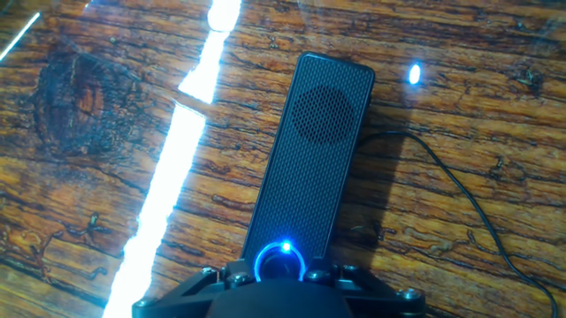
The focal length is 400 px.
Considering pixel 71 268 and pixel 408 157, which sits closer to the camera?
pixel 408 157

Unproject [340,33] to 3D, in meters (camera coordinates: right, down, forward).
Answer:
(0.049, -0.110, 0.359)

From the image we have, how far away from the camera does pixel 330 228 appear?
0.280 meters

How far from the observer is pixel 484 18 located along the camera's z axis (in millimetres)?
338

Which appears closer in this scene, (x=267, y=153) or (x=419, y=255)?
(x=419, y=255)

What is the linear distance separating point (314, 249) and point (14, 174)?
12.35 inches

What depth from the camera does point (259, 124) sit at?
0.360 m

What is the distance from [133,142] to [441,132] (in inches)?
10.91

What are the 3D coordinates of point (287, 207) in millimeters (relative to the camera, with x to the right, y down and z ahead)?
(1, 37, 283)

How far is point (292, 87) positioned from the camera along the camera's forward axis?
293 millimetres

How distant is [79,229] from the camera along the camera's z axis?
37.5 centimetres

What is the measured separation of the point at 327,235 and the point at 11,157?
329mm

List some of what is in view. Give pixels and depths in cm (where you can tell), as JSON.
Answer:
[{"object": "thin black cable", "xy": [462, 189]}, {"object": "glowing blue knob", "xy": [282, 263], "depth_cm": 27.1}]

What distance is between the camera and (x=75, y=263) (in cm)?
37.1

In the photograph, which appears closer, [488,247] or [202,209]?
[488,247]

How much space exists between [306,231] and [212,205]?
0.362 ft

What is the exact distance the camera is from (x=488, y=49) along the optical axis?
13.13 inches

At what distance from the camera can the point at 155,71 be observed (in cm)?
38.5
